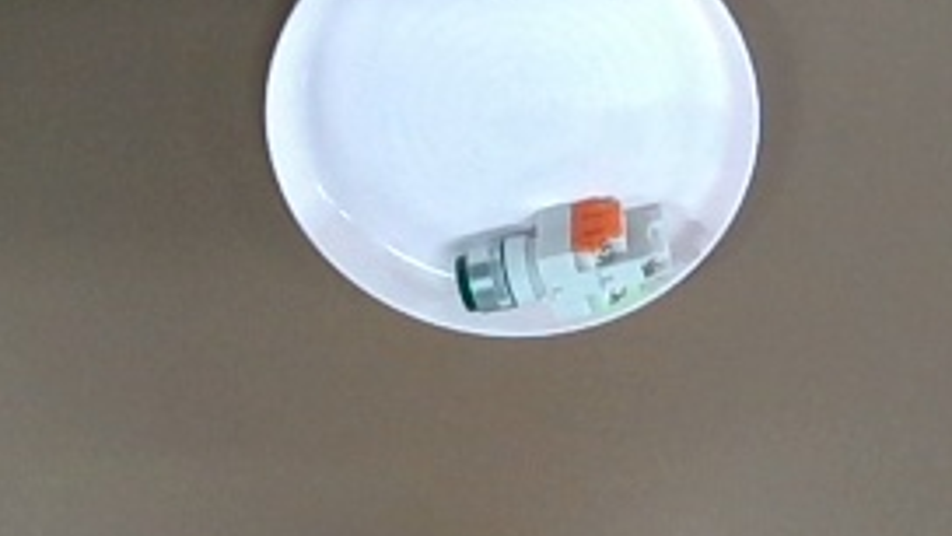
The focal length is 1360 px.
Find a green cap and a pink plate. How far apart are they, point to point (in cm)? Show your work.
Green cap: at (551, 257), depth ≈ 52.0 cm
Pink plate: at (498, 57), depth ≈ 51.2 cm
Offset in the image plane ≈ 7.8 cm
Depth offset = 52.0 - 51.2 = 0.8 cm
Distance = √(offset in the image plane² + depth offset²) = √(7.8² + 0.8²) = 7.8 cm
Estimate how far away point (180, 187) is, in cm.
53.8
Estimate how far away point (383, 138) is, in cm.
52.4
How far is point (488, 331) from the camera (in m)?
0.551
